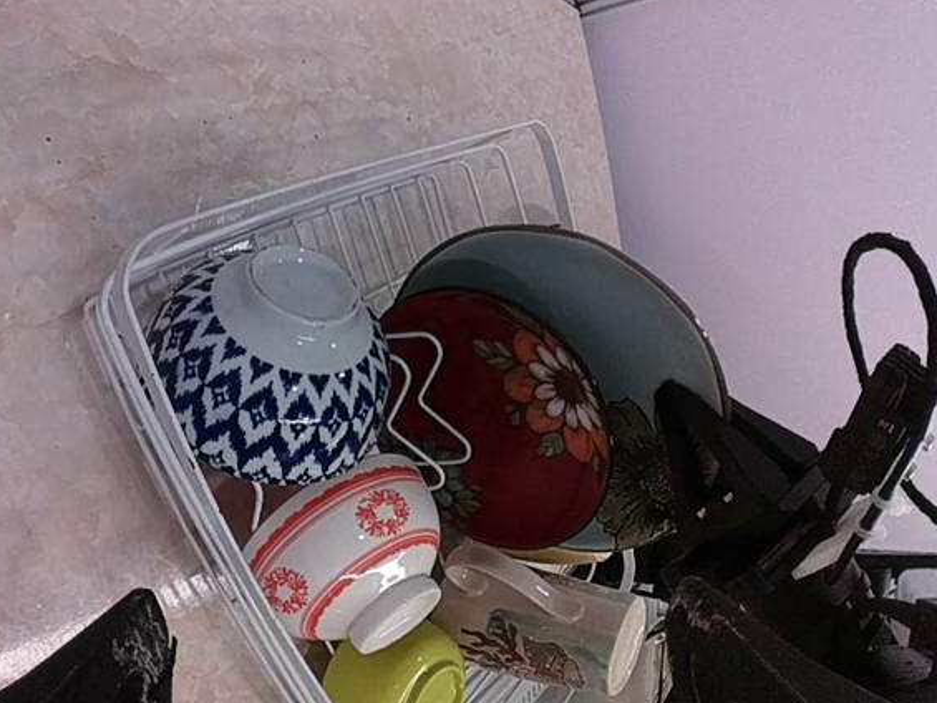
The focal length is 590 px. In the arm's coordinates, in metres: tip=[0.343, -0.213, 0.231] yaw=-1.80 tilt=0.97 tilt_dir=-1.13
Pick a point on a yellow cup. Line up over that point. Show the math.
Yellow cup: pixel (408, 687)
Where the gripper would land: (62, 473)
Offset right in the picture ≈ 0.167 m
Offset up in the picture ≈ -0.143 m
Picture right, in the arm's axes = (cos(yaw), sin(yaw)) = (cos(-1.80), sin(-1.80)) = (-0.227, -0.974)
Picture up, in the arm's axes = (-sin(yaw), cos(yaw)) = (0.974, -0.227)
Move = offset right × picture right + offset up × picture up = 0.167 × (-0.227, -0.974) + (-0.143) × (0.974, -0.227) = (-0.177, -0.130) m
New position = tip + move = (0.343, -0.213) + (-0.177, -0.130) = (0.166, -0.343) m
Distance to move = √((-0.177)² + (-0.130)²) = 0.220 m
Lined up already (within 0.02 m)? 0.220 ≥ 0.02, so no
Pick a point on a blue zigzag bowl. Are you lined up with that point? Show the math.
Blue zigzag bowl: pixel (267, 347)
Where the gripper would land: (62, 473)
Offset right in the picture ≈ 0.047 m
Offset up in the picture ≈ 0.056 m
Picture right, in the arm's axes = (cos(yaw), sin(yaw)) = (cos(-1.80), sin(-1.80)) = (-0.227, -0.974)
Picture up, in the arm's axes = (-sin(yaw), cos(yaw)) = (0.974, -0.227)
Move = offset right × picture right + offset up × picture up = 0.047 × (-0.227, -0.974) + 0.056 × (0.974, -0.227) = (0.044, -0.058) m
New position = tip + move = (0.343, -0.213) + (0.044, -0.058) = (0.387, -0.271) m
Distance to move = √(0.044² + (-0.058)²) = 0.073 m
Lined up (within 0.02 m)? 0.073 ≥ 0.02, so no
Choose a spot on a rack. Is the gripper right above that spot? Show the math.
Rack: pixel (375, 216)
Where the gripper would land: (62, 473)
Offset right in the picture ≈ 0.211 m
Offset up in the picture ≈ 0.160 m
Picture right, in the arm's axes = (cos(yaw), sin(yaw)) = (cos(-1.80), sin(-1.80)) = (-0.227, -0.974)
Picture up, in the arm's axes = (-sin(yaw), cos(yaw)) = (0.974, -0.227)
Move = offset right × picture right + offset up × picture up = 0.211 × (-0.227, -0.974) + 0.160 × (0.974, -0.227) = (0.108, -0.242) m
New position = tip + move = (0.343, -0.213) + (0.108, -0.242) = (0.451, -0.455) m
Distance to move = √(0.108² + (-0.242)²) = 0.265 m
Lined up (within 0.02 m)? 0.265 ≥ 0.02, so no
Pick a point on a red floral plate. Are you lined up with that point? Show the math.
Red floral plate: pixel (511, 388)
Where the gripper would land: (62, 473)
Offset right in the picture ≈ 0.182 m
Offset up in the picture ≈ 0.038 m
Picture right, in the arm's axes = (cos(yaw), sin(yaw)) = (cos(-1.80), sin(-1.80)) = (-0.227, -0.974)
Picture up, in the arm's axes = (-sin(yaw), cos(yaw)) = (0.974, -0.227)
Move = offset right × picture right + offset up × picture up = 0.182 × (-0.227, -0.974) + 0.038 × (0.974, -0.227) = (-0.004, -0.186) m
New position = tip + move = (0.343, -0.213) + (-0.004, -0.186) = (0.339, -0.399) m
Distance to move = √((-0.004)² + (-0.186)²) = 0.186 m
Lined up (within 0.02 m)? 0.186 ≥ 0.02, so no
